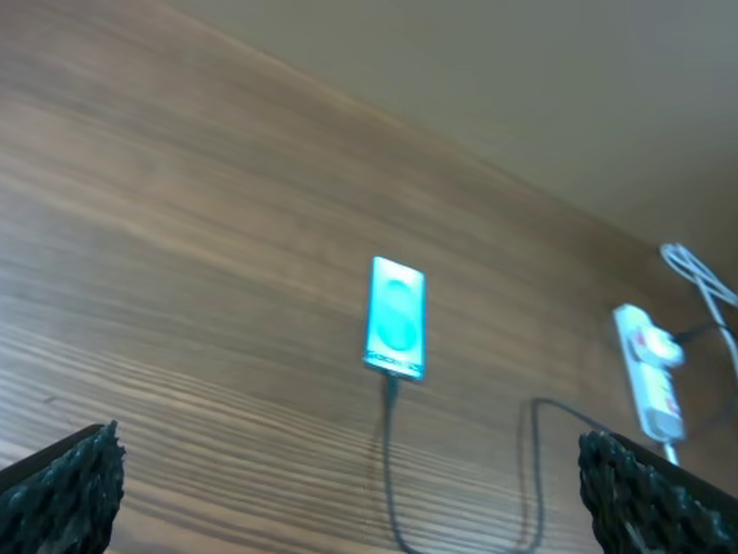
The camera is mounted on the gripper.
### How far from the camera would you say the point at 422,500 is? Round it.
47 cm

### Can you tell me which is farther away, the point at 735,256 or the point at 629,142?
the point at 735,256

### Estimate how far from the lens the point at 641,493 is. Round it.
8 cm

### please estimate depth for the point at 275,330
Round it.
49 cm

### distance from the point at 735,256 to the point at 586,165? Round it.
42 cm

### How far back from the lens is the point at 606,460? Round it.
9 cm

